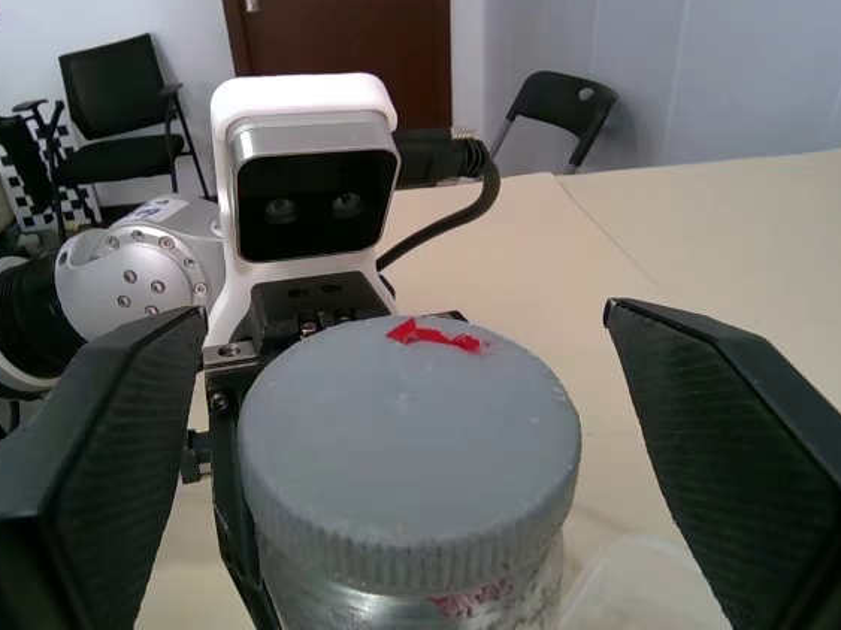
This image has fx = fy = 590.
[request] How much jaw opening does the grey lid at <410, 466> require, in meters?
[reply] 0.047 m
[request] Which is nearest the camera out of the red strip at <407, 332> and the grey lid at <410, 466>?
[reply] The grey lid
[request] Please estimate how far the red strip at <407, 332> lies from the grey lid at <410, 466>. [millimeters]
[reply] 26 mm
